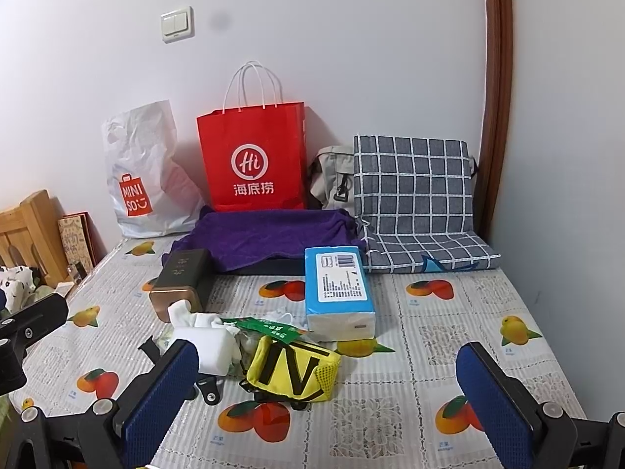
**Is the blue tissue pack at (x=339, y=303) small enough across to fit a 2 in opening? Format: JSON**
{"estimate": false}

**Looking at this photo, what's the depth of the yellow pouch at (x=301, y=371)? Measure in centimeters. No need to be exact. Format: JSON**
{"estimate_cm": 34}

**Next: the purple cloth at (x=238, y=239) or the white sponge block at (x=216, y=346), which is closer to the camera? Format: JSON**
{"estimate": "white sponge block"}

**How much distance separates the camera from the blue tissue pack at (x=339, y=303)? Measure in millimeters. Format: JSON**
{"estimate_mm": 387}

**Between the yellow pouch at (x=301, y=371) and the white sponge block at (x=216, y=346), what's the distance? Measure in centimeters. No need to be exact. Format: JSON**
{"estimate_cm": 10}

